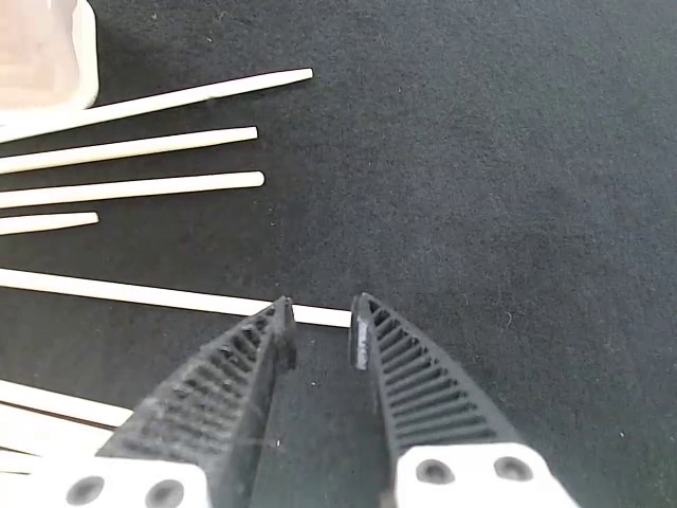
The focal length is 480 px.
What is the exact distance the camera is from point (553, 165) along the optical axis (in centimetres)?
21.6

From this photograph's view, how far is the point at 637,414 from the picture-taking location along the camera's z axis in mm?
183

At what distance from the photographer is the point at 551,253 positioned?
0.201 m

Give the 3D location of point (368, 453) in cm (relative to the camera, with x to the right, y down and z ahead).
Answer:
(1.2, 7.1, 16.6)

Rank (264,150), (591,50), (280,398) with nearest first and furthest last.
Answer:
(280,398), (264,150), (591,50)

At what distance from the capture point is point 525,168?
0.214m

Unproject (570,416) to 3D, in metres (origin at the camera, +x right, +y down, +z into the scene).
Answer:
(0.089, 0.063, 0.179)

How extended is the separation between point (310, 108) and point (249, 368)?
139mm

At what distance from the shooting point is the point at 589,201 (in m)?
0.212

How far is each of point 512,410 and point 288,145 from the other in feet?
0.449

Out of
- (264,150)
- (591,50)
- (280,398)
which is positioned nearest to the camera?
(280,398)

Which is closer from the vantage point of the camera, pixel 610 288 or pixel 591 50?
pixel 610 288

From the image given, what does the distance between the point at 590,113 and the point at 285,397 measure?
0.191 meters

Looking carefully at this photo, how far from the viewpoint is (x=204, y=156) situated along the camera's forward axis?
0.199 m

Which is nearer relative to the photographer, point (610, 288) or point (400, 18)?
point (610, 288)

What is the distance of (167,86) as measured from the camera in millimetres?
208

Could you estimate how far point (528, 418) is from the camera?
177mm

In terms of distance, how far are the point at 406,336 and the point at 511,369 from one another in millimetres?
88

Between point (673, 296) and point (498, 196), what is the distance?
0.083m

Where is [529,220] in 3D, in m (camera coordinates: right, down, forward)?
(0.084, -0.011, 0.205)

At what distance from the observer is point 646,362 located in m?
0.190

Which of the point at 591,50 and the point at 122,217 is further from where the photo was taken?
the point at 591,50

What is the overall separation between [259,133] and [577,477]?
0.589ft
